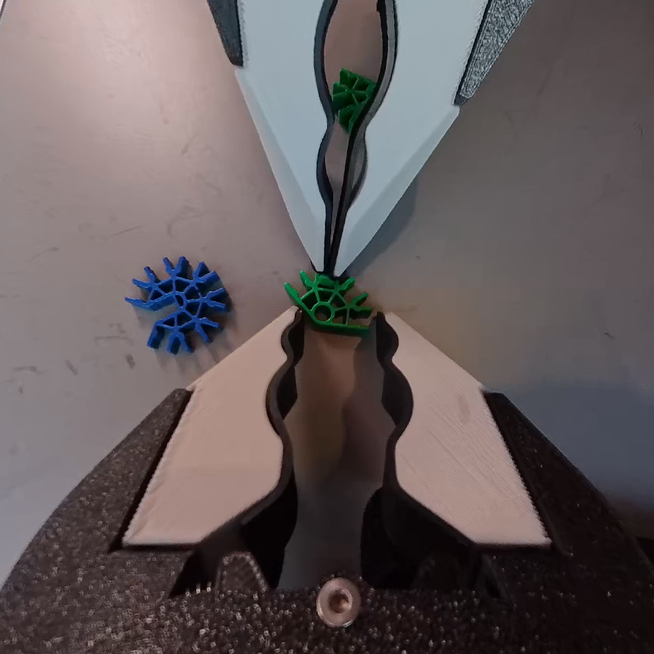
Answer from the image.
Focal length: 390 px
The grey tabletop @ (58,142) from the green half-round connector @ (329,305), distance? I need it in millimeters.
135
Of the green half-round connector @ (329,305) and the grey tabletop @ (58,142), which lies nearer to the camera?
green half-round connector
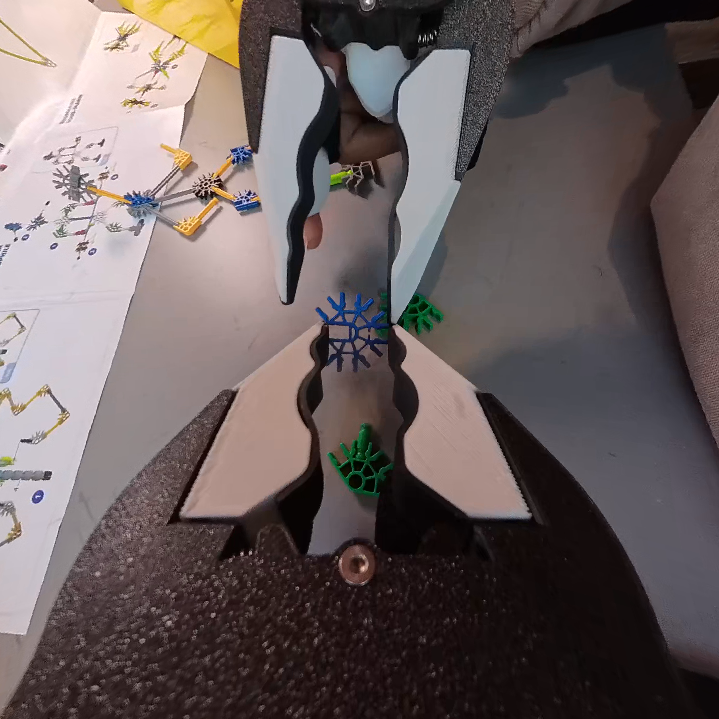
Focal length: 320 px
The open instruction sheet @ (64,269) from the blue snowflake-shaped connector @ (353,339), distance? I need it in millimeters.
240
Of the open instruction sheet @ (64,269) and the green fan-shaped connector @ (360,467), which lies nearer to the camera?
green fan-shaped connector
